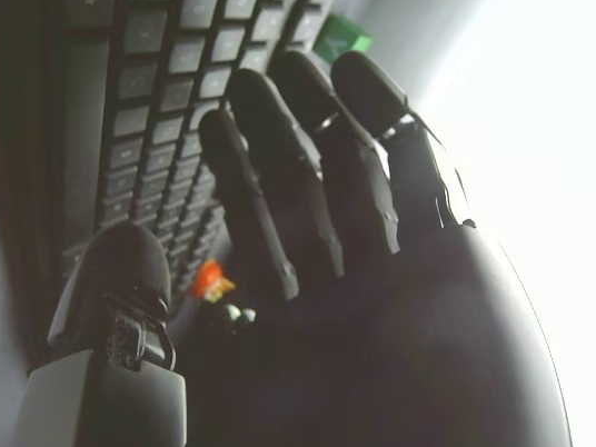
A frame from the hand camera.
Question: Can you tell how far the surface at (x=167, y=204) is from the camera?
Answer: 8.9 inches

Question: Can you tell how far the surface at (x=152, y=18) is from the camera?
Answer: 5.0 inches

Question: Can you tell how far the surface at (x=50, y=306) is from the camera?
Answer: 9.1 inches

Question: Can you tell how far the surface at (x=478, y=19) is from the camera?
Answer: 12.6 inches

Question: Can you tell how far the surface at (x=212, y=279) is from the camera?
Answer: 19.8 inches

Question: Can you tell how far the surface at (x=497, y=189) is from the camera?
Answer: 15.4 inches

